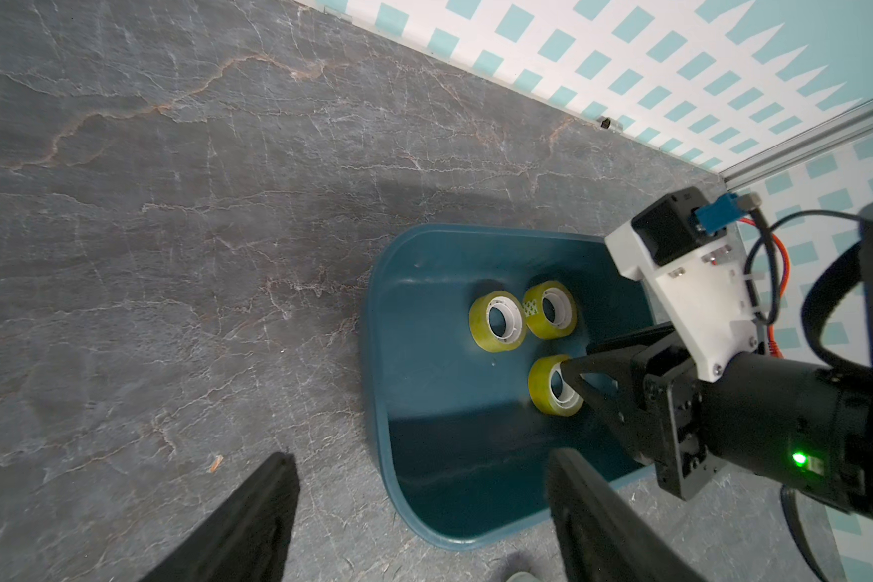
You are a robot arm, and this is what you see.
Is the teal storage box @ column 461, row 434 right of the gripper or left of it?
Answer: For the teal storage box, it's right.
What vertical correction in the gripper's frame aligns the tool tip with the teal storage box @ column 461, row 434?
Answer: Go 4.6 in down.
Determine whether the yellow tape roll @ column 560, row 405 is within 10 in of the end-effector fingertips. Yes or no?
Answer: Yes.
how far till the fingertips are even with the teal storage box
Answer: It's 4.4 in.
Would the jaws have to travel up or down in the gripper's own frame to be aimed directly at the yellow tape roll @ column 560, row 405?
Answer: Shift down.
